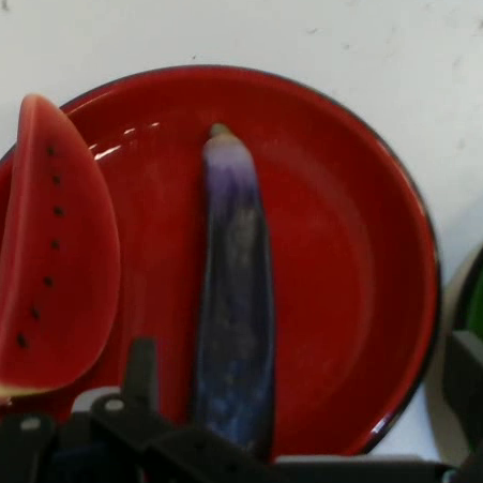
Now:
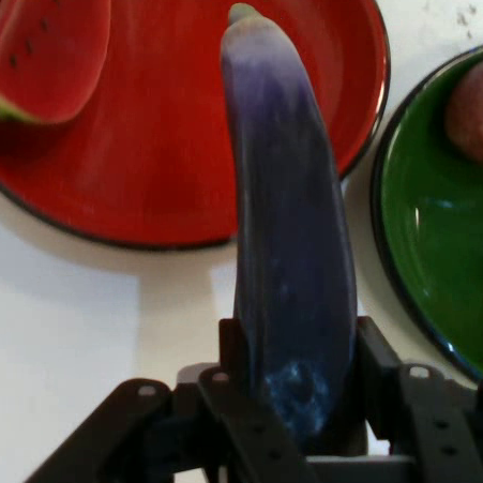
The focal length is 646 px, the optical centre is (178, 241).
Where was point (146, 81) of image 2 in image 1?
[169, 293]
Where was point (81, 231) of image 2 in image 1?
out of view
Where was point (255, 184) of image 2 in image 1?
moved
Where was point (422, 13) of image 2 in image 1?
[458, 154]
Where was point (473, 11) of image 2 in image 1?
out of view
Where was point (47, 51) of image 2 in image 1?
[56, 309]
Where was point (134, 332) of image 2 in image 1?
out of view
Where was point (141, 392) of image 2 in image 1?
on the gripper
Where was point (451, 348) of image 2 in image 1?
out of view
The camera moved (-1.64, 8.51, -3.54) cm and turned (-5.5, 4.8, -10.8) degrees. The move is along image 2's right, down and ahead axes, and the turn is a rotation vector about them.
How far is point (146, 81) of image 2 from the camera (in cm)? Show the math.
Match in image 1: (169, 293)
Lens distortion: small
Without the rotation = (169, 293) rotated by (5.5, -4.8, 10.8) degrees = (111, 224)
Disparity in y = 224 - 81 = 143 px
Pixels from centre = 224 - 241 = -17 px
Depth = (focal length × move down - pixels from centre × move ahead) / disparity = (646 × 8.51 - (-17) × (-3.54)) / 143 = (5497.46 - 60.18) / 143 = 5437.28 / 143 = 38.0 cm
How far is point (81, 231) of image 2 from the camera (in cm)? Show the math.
Match in image 1: out of view, so can't triangulate
Estimated depth ≈ 32.5 cm
